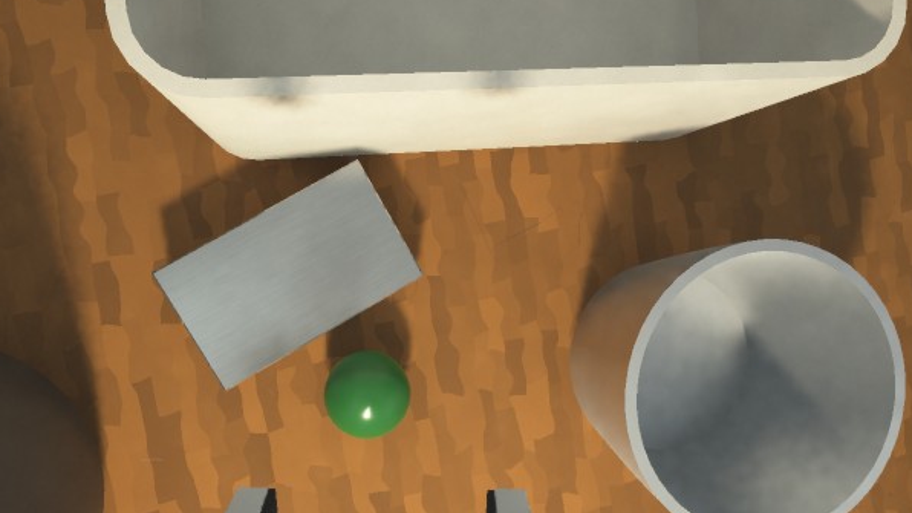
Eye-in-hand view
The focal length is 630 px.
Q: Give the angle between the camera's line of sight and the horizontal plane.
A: 79 degrees
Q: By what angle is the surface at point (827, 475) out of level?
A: 84 degrees
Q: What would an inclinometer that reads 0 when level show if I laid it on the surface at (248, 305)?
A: 0 degrees
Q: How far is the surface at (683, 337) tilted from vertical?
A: 90 degrees
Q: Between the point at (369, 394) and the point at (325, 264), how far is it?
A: 60 mm
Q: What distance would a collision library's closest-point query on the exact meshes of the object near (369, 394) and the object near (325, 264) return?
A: 15 mm
